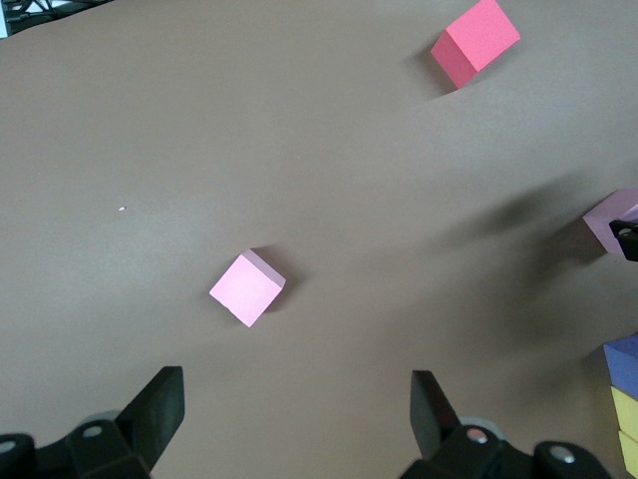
Considering only the image's vertical axis, to reach the pink block @ (x=249, y=286), which way does the pink cube @ (x=481, y=34) need to move?
Down.
Compared with the pink cube @ (x=481, y=34), which side is the pink block @ (x=249, y=286) on in the image, left or right?
Left.
From what you can see, is the pink block @ (x=249, y=286) too wide to fit between fingers opened to 2 centimetres?
Yes.
